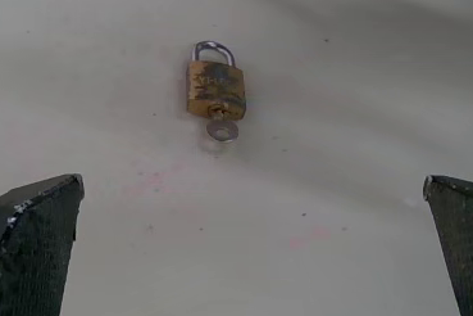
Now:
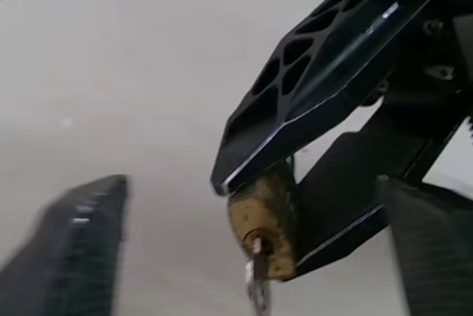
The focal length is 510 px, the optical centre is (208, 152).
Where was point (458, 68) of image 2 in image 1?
out of view
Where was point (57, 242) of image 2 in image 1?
on the gripper
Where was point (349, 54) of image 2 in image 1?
out of view
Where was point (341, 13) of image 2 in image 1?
moved
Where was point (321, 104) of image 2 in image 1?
moved
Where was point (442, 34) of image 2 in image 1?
out of view
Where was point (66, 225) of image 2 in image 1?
on the gripper
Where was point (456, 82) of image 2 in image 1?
out of view
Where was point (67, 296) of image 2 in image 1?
on the gripper
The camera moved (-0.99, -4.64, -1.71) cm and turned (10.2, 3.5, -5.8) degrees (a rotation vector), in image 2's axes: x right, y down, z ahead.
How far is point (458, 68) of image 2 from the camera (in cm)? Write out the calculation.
In image 1: out of view, so can't triangulate
Depth by eye ≈ 12.6 cm
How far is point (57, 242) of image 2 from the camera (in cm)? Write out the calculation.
In image 1: it moves with the camera, so can't triangulate
Depth by eye ≈ 7.3 cm
